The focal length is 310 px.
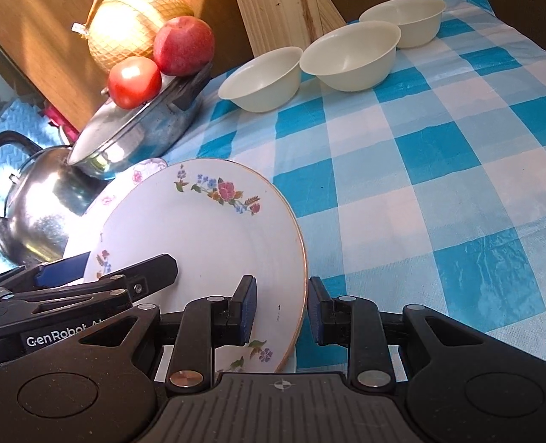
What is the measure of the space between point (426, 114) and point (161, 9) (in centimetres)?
37.3

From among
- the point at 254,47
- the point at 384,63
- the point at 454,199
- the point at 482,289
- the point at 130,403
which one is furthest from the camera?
the point at 254,47

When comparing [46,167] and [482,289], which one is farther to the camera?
[46,167]

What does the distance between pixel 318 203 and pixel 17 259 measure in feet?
1.666

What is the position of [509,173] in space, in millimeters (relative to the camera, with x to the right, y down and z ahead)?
(161, -32, 171)

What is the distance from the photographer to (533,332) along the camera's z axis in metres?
0.114

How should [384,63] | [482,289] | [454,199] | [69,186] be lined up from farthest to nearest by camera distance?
[69,186] > [384,63] > [454,199] > [482,289]

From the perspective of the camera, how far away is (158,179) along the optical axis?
19.5 cm

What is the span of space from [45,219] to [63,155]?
0.117 meters

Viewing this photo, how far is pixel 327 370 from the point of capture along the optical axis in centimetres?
15.8

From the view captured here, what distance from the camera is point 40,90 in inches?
22.30

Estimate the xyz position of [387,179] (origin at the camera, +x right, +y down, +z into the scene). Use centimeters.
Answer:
(8.4, -3.1, 22.2)

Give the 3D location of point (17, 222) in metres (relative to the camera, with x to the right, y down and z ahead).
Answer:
(-0.432, 0.006, 0.407)

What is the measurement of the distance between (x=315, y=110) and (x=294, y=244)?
226mm

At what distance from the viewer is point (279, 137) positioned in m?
0.322

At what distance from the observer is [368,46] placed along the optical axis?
1.020 feet

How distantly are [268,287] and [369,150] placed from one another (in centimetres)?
15.9

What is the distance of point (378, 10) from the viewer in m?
0.344

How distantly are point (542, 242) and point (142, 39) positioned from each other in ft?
1.573

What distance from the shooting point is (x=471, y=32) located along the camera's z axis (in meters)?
0.288

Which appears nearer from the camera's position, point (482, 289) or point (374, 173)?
point (482, 289)

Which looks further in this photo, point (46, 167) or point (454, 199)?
point (46, 167)

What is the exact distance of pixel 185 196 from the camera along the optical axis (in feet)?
0.621
